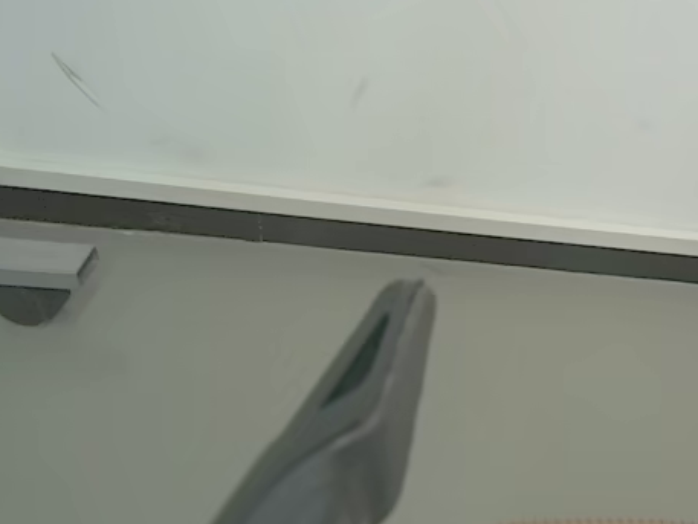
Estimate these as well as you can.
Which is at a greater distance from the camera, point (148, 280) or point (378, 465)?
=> Point (148, 280)
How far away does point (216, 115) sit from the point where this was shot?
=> 78.4 cm
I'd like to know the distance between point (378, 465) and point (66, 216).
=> 84.5 cm
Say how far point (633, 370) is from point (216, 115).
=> 48.2 cm
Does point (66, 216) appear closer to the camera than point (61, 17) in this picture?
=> Nope
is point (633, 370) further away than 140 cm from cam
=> Nope
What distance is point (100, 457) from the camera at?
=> 66.8 cm
